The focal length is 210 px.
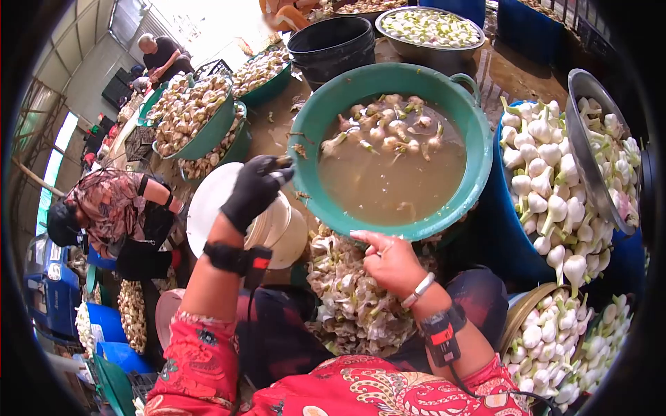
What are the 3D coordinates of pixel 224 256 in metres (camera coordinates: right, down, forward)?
(-0.143, 0.074, 0.253)

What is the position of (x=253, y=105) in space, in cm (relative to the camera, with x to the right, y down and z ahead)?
(-49.8, -60.1, 119.2)

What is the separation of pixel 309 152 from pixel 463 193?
0.416 metres

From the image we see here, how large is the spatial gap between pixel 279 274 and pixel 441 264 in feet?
2.056

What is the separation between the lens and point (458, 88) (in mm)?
475

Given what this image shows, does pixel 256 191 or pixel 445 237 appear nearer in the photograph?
pixel 256 191

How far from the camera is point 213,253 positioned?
25.0 centimetres

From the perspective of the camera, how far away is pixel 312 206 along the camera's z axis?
494mm

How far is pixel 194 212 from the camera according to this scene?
1.929 ft

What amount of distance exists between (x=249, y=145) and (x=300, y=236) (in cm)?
65.7

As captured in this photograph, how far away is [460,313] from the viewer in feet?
0.691

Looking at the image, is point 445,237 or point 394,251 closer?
point 394,251

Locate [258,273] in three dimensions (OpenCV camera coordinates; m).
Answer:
(-0.110, 0.110, 0.293)

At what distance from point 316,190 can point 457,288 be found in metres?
0.394

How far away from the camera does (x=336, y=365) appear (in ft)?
1.009

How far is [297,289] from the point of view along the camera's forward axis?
1.945 ft

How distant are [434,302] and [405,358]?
212 millimetres

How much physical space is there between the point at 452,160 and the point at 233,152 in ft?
3.102

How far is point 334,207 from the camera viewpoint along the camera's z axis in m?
0.534

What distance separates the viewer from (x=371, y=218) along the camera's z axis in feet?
1.672
